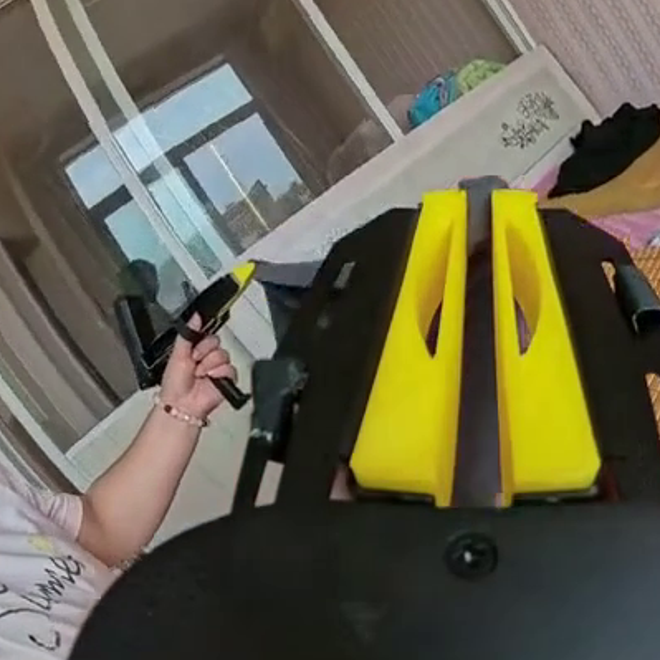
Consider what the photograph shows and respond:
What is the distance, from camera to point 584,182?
145.4 centimetres

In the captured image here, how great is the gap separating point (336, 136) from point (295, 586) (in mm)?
1968

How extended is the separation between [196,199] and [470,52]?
1.442 meters

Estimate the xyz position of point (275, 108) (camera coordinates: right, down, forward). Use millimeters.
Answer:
(-265, -885, 1793)

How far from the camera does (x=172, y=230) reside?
170.7 cm

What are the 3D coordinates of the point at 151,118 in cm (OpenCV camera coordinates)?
(-74.5, -76.1, 167.6)

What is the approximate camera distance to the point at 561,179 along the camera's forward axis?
5.246 feet

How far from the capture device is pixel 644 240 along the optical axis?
0.982 m

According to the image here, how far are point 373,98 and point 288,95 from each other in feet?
1.185

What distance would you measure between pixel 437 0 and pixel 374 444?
236.5 cm

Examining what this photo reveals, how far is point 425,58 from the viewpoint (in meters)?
1.877

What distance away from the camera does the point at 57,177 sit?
171.4 centimetres

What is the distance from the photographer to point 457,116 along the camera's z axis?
170.2cm

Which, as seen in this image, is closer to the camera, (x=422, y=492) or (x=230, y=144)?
(x=422, y=492)

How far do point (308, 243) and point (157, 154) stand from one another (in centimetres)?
67.8

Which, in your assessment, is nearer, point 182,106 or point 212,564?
point 212,564

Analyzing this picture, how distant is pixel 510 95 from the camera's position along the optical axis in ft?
5.614

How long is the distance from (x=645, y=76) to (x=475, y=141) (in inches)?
32.70

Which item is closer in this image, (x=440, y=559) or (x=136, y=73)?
(x=440, y=559)

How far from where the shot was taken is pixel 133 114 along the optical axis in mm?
1623

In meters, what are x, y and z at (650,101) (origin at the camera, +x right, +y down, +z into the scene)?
(1.364, -0.939, 1.481)
